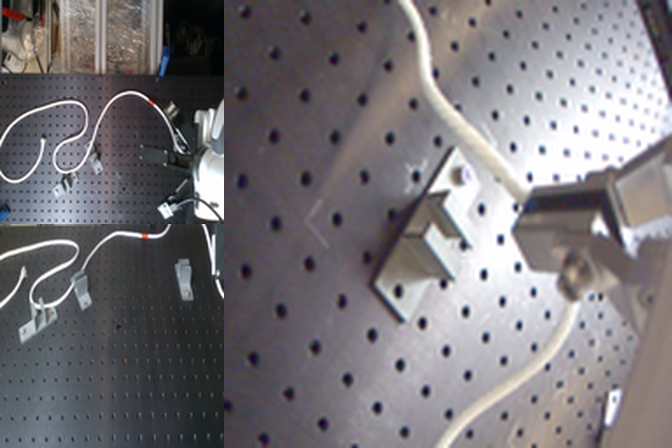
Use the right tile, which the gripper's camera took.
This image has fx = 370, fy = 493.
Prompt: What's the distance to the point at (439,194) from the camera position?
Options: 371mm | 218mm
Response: 218mm

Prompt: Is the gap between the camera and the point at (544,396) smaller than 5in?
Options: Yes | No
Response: No

